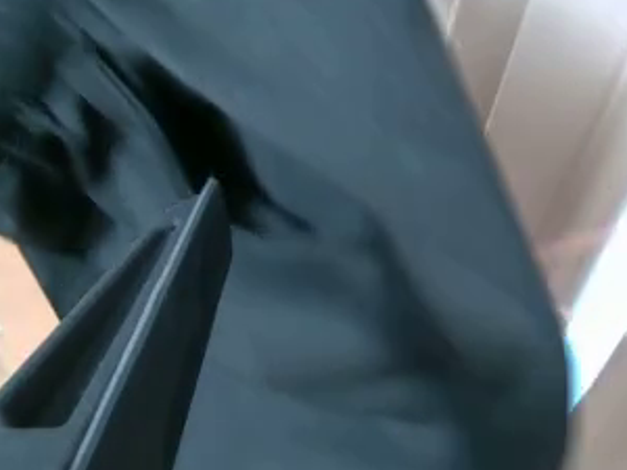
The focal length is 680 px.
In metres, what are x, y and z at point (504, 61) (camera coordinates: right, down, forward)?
(0.254, -0.230, 0.862)

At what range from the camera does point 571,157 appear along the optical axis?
2.613 feet

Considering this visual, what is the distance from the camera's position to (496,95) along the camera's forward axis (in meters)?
0.883

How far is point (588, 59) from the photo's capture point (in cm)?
72.5

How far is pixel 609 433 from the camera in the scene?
0.794 meters

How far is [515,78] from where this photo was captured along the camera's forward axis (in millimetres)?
838

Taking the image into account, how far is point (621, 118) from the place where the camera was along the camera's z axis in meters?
0.696

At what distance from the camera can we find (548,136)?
2.669 feet

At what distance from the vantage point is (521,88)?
83.4 centimetres

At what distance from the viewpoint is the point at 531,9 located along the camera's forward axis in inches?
30.71
